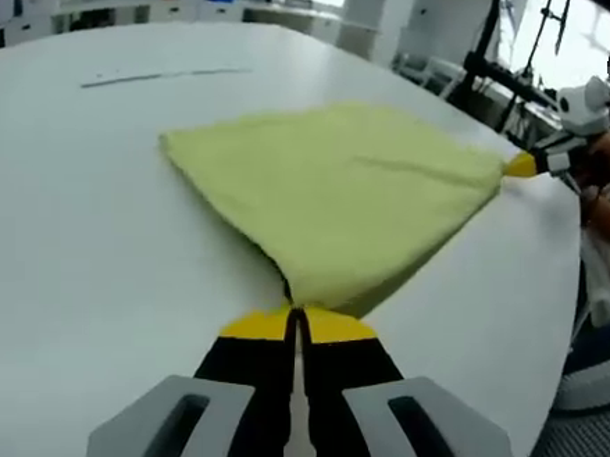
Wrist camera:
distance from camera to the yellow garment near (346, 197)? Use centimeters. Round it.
22

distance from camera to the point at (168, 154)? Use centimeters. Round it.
22

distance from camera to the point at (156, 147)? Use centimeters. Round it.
23

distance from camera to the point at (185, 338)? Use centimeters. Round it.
13

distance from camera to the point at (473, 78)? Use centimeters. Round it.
70

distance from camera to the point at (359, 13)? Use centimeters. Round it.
341

